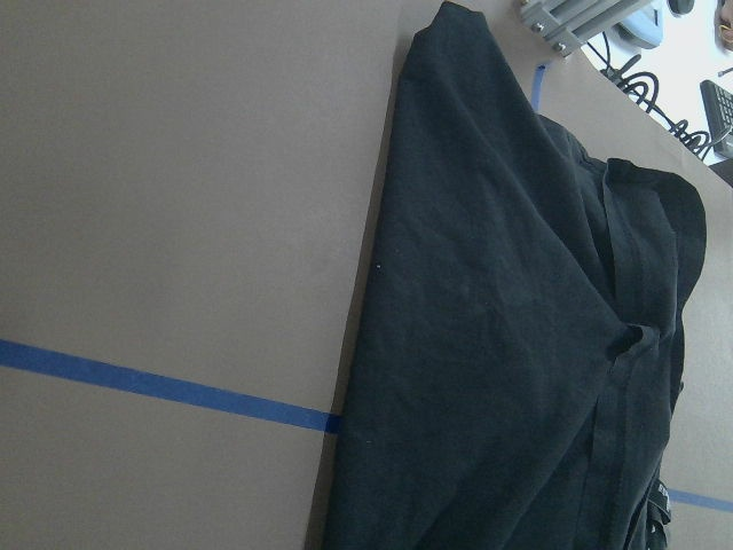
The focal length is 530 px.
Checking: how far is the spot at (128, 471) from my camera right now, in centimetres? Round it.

About 23 cm

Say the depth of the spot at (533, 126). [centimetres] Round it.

About 42 cm

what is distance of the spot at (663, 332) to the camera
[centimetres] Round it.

About 48 cm

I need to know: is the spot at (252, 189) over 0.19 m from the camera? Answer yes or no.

Yes

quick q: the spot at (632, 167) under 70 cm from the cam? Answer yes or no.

Yes

